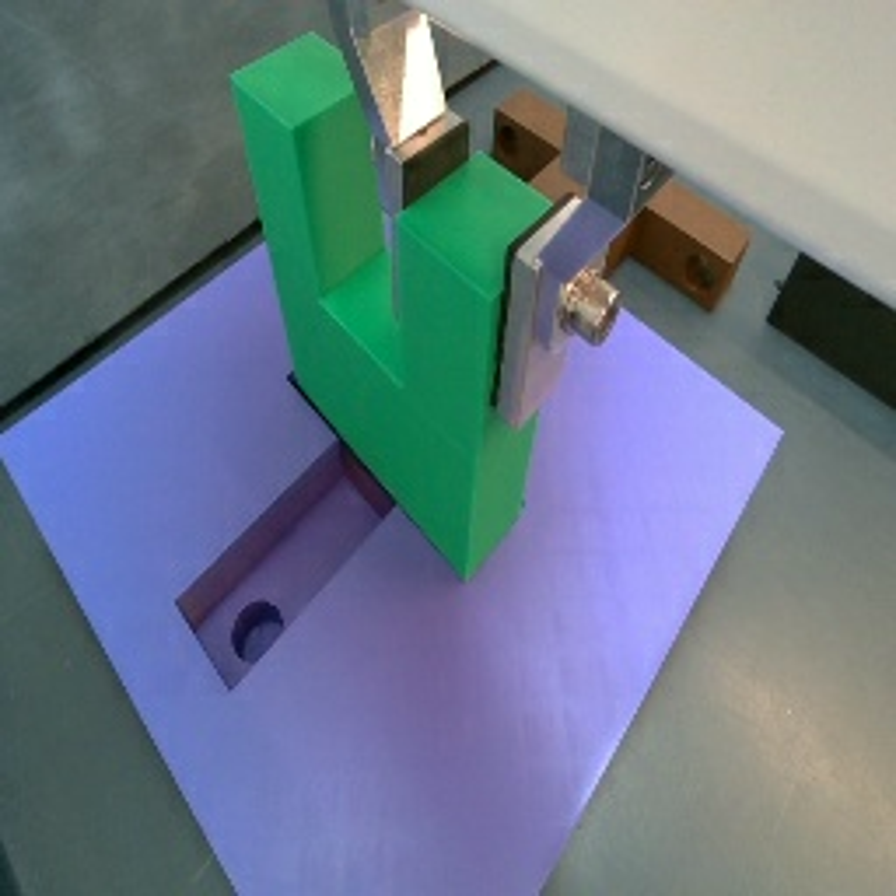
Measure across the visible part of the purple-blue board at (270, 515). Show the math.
True size ~ 24.2 cm
Endpoints: (54, 399), (633, 711)
Size in pixels = sqrt((633 - 54)**2 + (711 - 399)**2) = 658 px
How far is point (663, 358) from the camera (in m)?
0.245
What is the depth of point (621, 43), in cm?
6.7
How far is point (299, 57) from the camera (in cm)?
16.8
